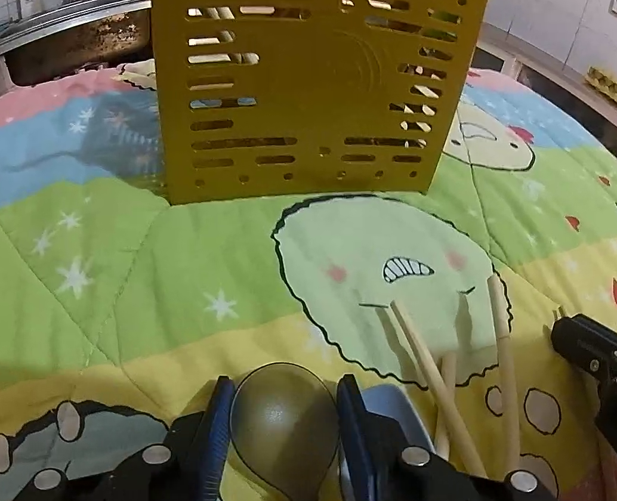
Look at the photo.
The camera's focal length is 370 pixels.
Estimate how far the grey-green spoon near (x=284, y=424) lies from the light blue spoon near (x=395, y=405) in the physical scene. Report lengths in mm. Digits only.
36
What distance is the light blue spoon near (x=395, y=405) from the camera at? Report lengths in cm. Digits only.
10.8
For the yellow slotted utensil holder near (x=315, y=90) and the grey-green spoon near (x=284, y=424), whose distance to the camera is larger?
yellow slotted utensil holder
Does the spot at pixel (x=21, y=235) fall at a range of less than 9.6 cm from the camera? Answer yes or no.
no
